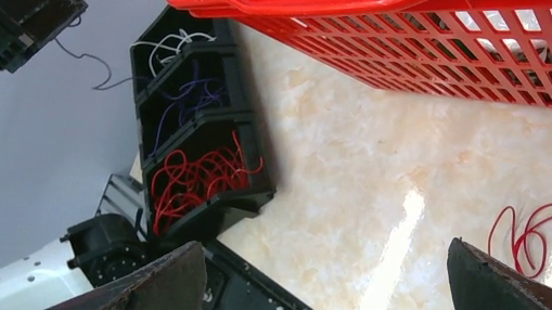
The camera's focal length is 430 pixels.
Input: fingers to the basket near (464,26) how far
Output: 156 mm away.
